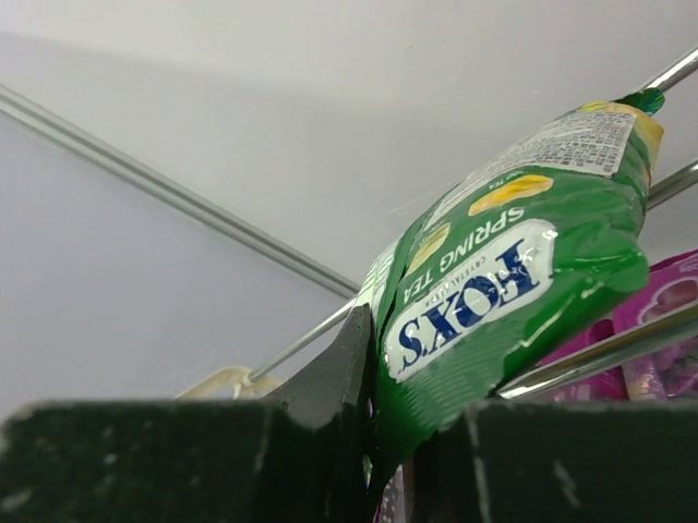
<question>Compute the norm of the vector from the spot at pixel [274, 317] to the spot at pixel [55, 313]. I need it in cm. Digits only.</question>
<answer>32.3</answer>
<question>So how far is the spot at pixel [299, 183] from the spot at pixel [260, 26] in cm? Digits only.</question>
<answer>24.3</answer>
<question>Which one is closer to the lens, the spot at pixel [55, 313] or the spot at pixel [274, 317], in this image?</question>
<answer>spot at pixel [55, 313]</answer>
